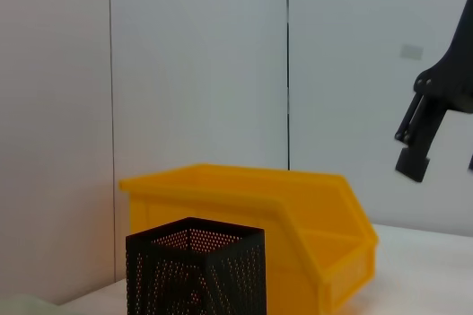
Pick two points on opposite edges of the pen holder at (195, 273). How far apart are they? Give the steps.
Actual size ≈ 9.6 cm
Opposite edges: (127, 269), (265, 269)
Size in the image = 265 − 127 = 138 px
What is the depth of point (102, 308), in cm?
53.4
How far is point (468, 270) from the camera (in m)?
0.629
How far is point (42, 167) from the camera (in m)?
0.538
